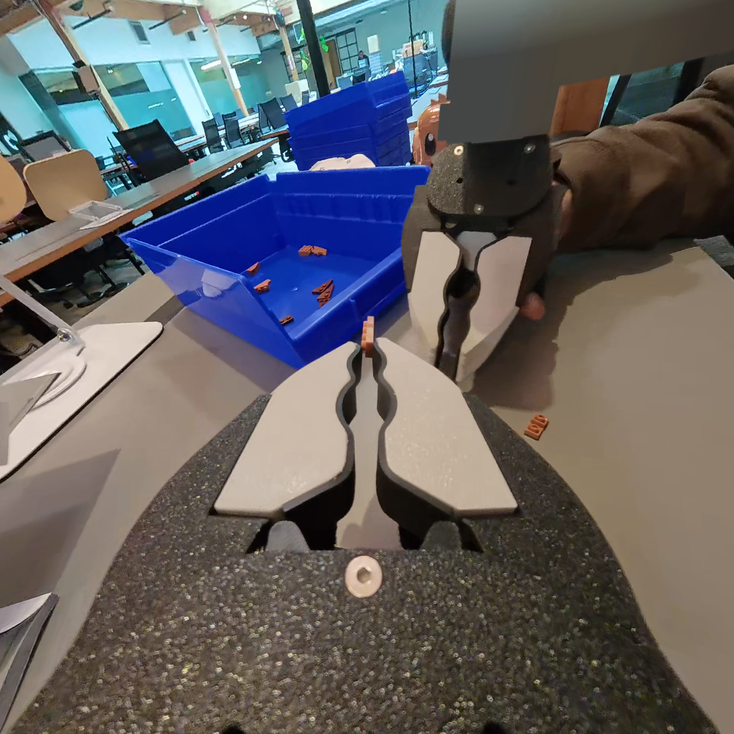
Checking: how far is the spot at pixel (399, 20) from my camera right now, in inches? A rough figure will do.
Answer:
192 in
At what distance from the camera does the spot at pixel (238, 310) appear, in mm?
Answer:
250 mm
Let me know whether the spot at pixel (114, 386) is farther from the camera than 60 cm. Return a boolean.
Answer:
False
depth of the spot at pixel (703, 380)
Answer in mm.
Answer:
188 mm
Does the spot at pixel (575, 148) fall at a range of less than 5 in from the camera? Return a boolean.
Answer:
False
